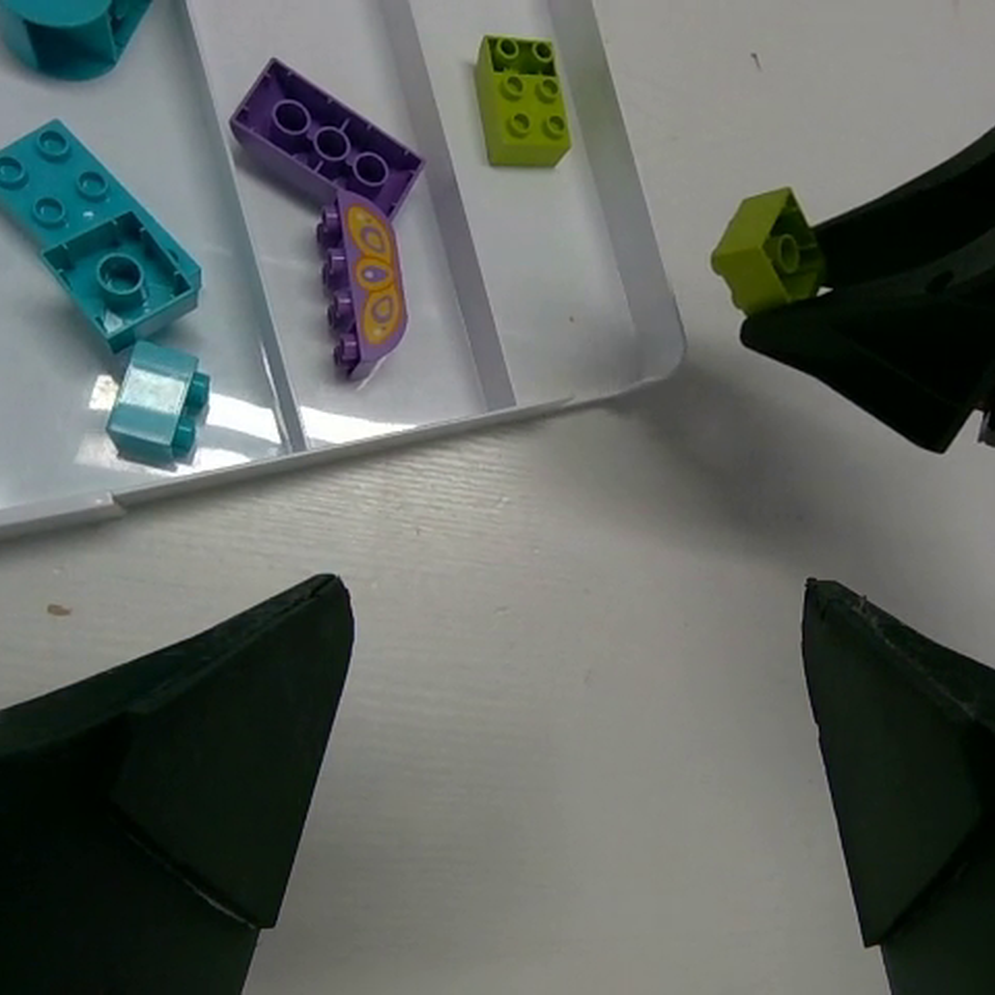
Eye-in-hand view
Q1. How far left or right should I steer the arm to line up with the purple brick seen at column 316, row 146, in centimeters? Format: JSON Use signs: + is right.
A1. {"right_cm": -10.2}

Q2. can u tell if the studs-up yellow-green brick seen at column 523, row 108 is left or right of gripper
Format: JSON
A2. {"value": "left"}

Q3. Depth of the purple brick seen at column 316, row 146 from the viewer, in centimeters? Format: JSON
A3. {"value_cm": 29.9}

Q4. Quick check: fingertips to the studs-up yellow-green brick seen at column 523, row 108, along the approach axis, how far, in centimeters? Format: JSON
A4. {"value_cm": 26.4}

